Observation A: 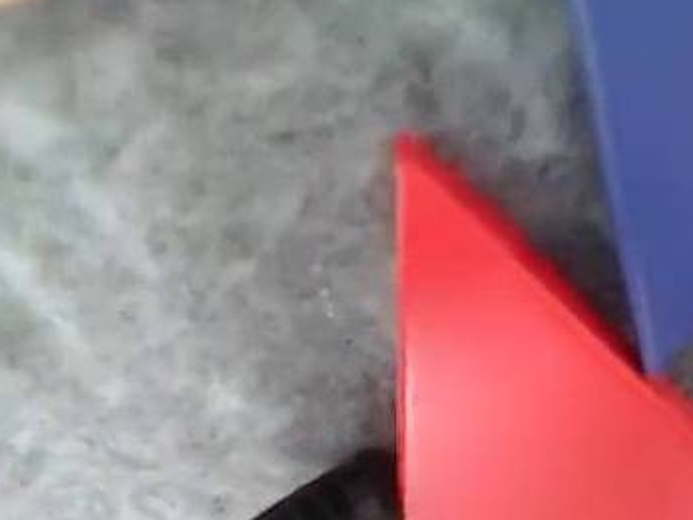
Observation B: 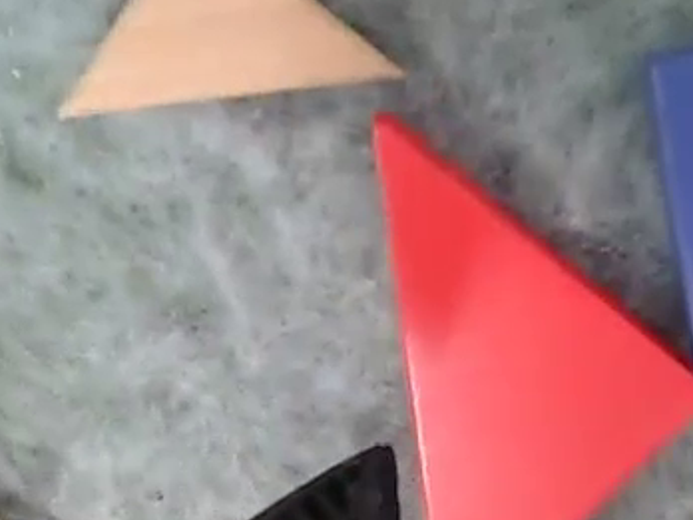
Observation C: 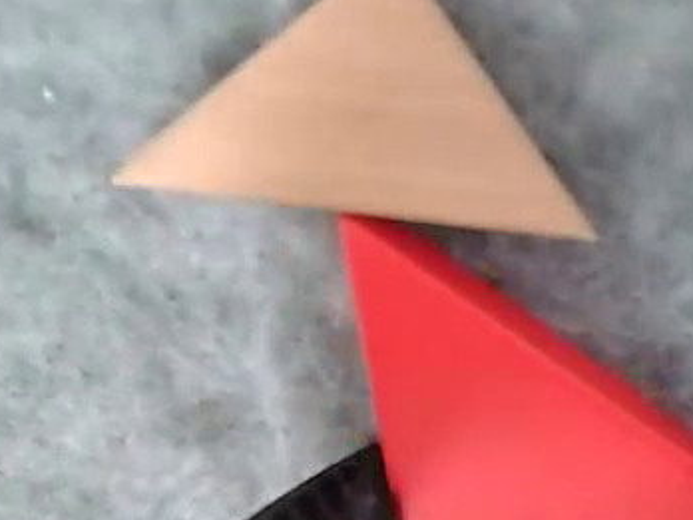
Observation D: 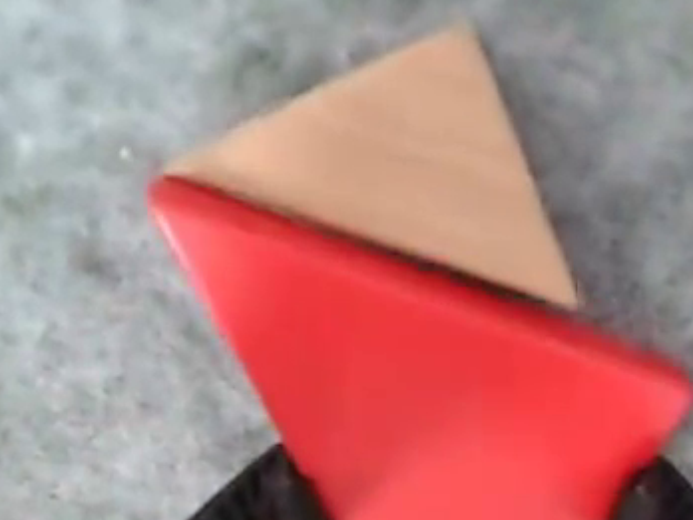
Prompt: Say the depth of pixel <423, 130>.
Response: About 9.9 centimetres

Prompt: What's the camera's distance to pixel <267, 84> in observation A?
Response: About 9.0 centimetres

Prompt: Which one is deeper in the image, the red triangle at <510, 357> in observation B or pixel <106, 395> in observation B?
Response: Pixel <106, 395> in observation B

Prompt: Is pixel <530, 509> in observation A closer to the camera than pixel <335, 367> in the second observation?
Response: Yes

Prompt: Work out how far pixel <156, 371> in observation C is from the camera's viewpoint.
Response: About 11.4 centimetres

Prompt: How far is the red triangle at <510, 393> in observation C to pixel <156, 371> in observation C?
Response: About 4.4 centimetres

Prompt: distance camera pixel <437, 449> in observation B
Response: About 14.1 centimetres

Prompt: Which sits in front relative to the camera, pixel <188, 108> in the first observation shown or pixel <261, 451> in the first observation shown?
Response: Pixel <188, 108> in the first observation shown

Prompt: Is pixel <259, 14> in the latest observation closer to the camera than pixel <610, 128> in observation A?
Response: No

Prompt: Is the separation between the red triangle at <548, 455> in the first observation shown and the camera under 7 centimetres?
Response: No

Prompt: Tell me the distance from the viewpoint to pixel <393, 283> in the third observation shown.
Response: About 9.6 centimetres

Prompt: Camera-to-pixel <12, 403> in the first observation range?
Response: About 11.4 centimetres

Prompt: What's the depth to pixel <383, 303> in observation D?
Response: About 10.2 centimetres

